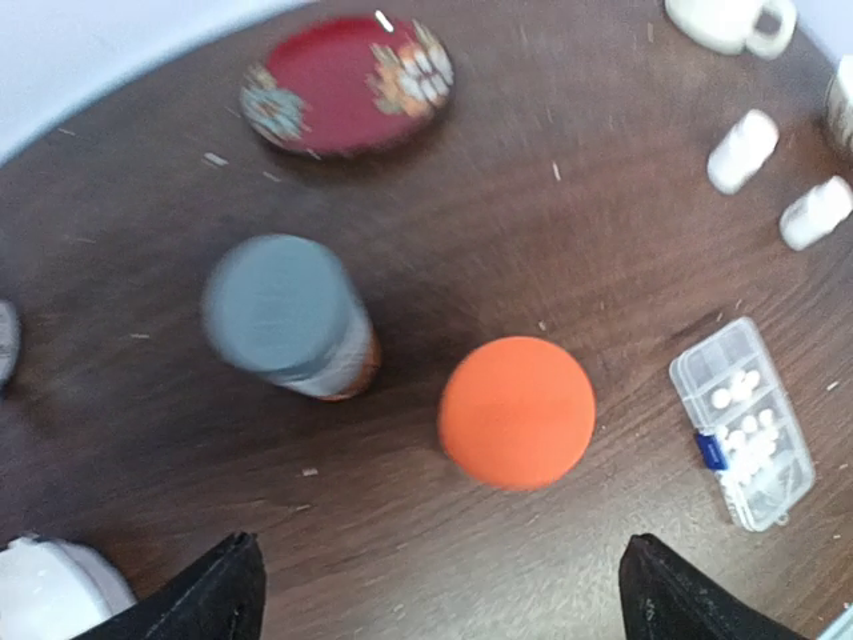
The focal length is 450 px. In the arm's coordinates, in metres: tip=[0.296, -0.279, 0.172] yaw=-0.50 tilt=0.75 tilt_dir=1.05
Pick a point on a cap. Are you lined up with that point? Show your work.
Cap: at (516, 414)
Spot straight below the gripper: (437, 514)
Offset right in the picture: about 0.027 m
Offset up in the picture: about 0.043 m
Picture right, in the arm's axes = (cos(yaw), sin(yaw)) = (cos(-0.50), sin(-0.50)) = (0.878, -0.479)
Picture up, in the arm's axes = (-sin(yaw), cos(yaw)) = (0.479, 0.878)
Move = offset right * picture right + offset up * picture up = 0.027 * (0.878, -0.479) + 0.043 * (0.479, 0.878) = (0.044, 0.025) m
New position = tip + move = (0.296, -0.279) + (0.044, 0.025) = (0.340, -0.254) m
Length of the move = sqrt(0.044^2 + 0.025^2) = 0.051 m
Lined up (within 0.02 m)? 0.051 >= 0.02, so no
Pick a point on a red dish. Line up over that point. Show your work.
Red dish: at (348, 87)
Spot straight below the gripper: (437, 514)
Offset right in the picture: about -0.073 m
Offset up in the picture: about 0.310 m
Picture right, in the arm's axes = (cos(yaw), sin(yaw)) = (cos(-0.50), sin(-0.50)) = (0.878, -0.479)
Picture up, in the arm's axes = (-sin(yaw), cos(yaw)) = (0.479, 0.878)
Move = offset right * picture right + offset up * picture up = -0.073 * (0.878, -0.479) + 0.310 * (0.479, 0.878) = (0.084, 0.307) m
New position = tip + move = (0.296, -0.279) + (0.084, 0.307) = (0.380, 0.028) m
Length of the move = sqrt(0.084^2 + 0.307^2) = 0.318 m
Lined up before the move (within 0.02 m)? 0.318 >= 0.02, so no
